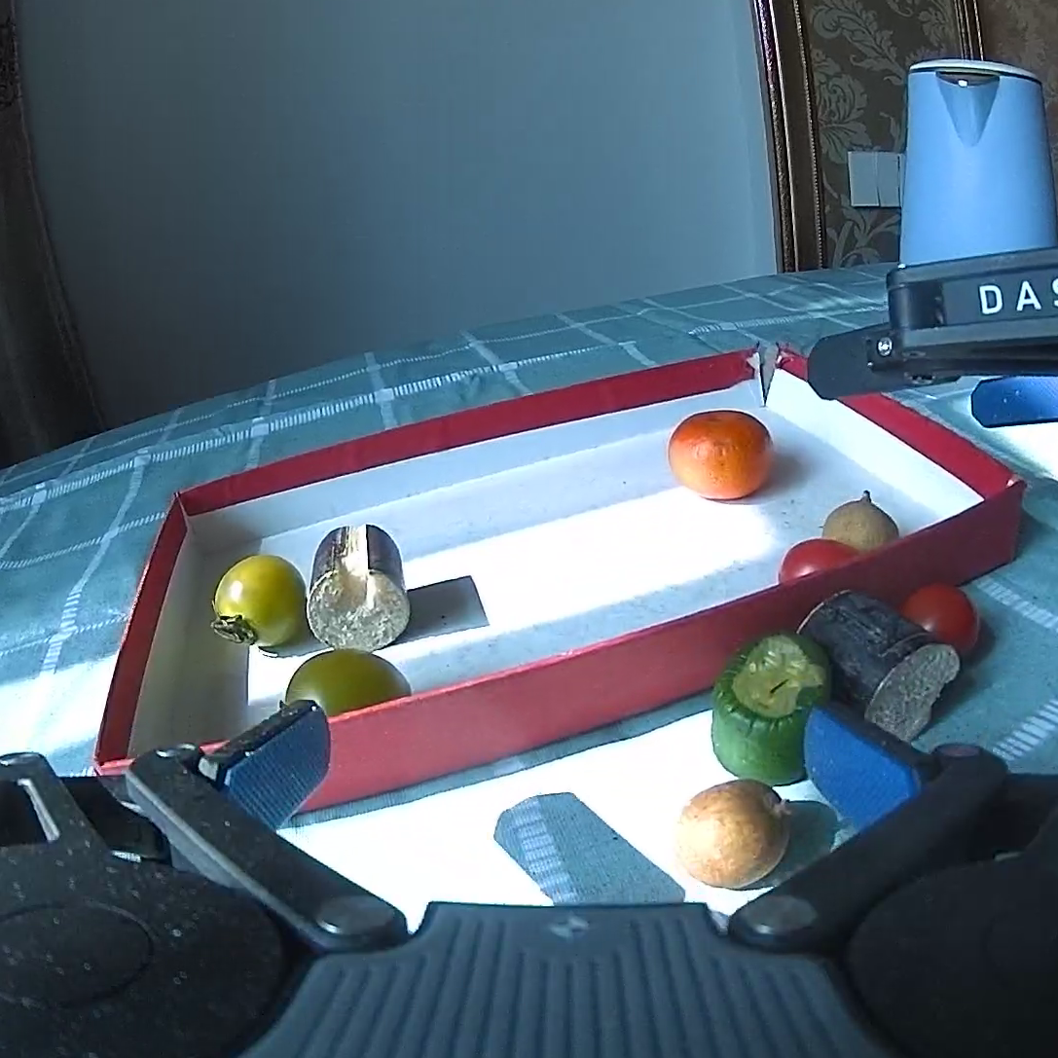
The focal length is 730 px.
Choose which is longer in real life, the brown longan or the mandarin.

the mandarin

Which is it in the photo: is the green chunk to the left or to the right of the red tray at [588, 687]?

right

If the robot picked up the mandarin and carried it over to the brown longan, would it move up or down in the image?

down

would the mandarin travel farther from the camera or closer to it on its way to the brown longan?

closer

